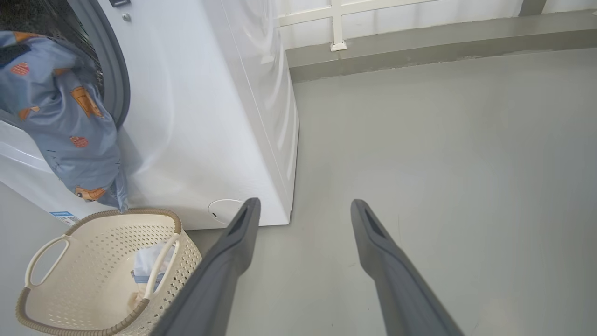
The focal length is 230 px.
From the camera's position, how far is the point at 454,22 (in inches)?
38.12

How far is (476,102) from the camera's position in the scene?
2.291ft

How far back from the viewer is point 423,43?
90.9cm

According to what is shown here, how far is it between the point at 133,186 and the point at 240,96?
30.8 centimetres

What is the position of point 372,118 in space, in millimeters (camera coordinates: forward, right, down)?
(743, 239, -160)

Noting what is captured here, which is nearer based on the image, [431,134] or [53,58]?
[53,58]

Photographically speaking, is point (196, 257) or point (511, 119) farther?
point (511, 119)

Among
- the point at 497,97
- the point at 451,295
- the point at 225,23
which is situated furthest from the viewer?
the point at 497,97

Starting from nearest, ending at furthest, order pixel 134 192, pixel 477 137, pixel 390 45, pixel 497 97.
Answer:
1. pixel 134 192
2. pixel 477 137
3. pixel 497 97
4. pixel 390 45

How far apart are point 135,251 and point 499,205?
84.6 cm

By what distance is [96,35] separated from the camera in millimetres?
253

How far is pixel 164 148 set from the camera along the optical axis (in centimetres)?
35.8

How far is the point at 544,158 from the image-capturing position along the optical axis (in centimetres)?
51.9

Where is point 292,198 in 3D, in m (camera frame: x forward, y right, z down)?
(0.547, -0.015, 0.074)

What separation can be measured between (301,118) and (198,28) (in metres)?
0.601

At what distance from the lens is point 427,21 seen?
0.976m

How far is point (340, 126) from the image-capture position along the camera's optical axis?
74.9 centimetres

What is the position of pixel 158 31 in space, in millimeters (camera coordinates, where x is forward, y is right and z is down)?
(237, -151, -147)

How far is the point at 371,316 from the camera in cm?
38.0

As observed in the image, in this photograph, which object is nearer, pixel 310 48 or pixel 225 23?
pixel 225 23

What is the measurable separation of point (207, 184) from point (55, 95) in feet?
0.782

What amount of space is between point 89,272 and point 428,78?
1170 millimetres

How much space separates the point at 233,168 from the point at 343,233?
271 mm
